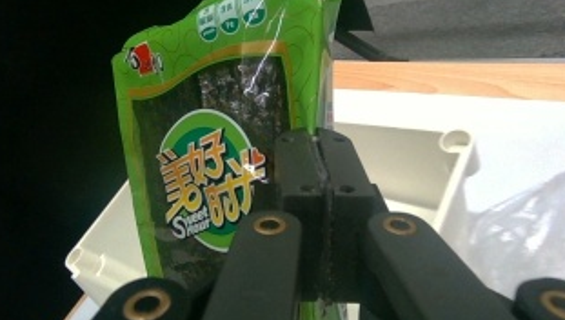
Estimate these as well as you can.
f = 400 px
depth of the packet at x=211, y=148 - 0.143 m
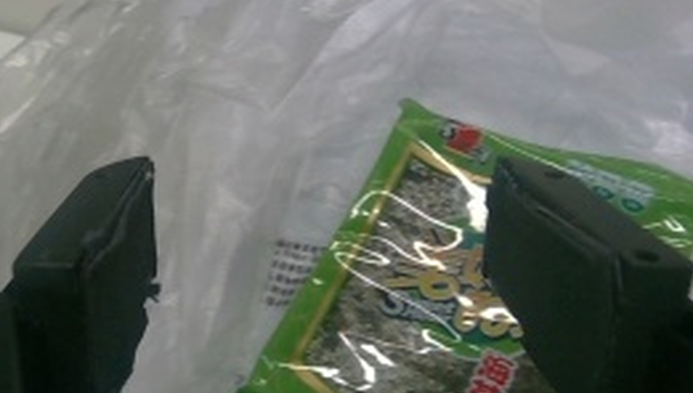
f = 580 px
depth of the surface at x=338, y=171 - 0.243 m
